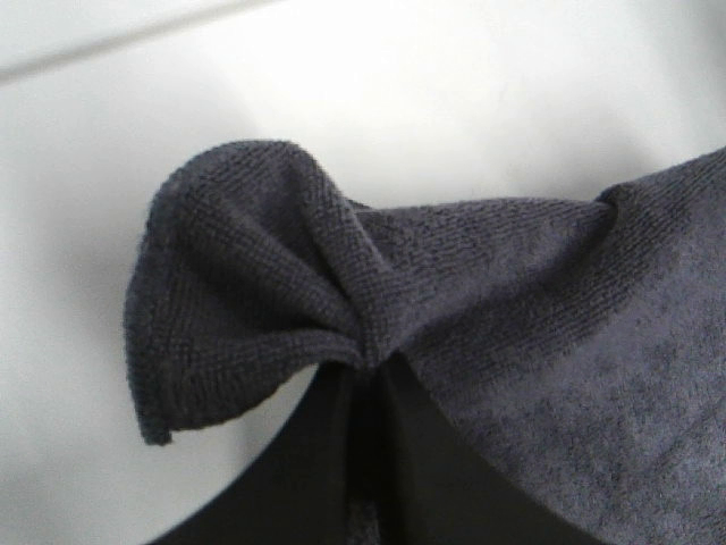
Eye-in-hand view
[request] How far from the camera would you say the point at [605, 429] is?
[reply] Approx. 18.5 cm.
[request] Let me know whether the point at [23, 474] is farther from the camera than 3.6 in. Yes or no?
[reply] Yes.
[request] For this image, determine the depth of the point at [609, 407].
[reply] Approx. 18.6 cm.
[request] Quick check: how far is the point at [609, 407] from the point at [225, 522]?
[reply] Approx. 15.9 cm.
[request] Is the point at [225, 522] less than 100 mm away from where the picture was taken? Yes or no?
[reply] Yes.
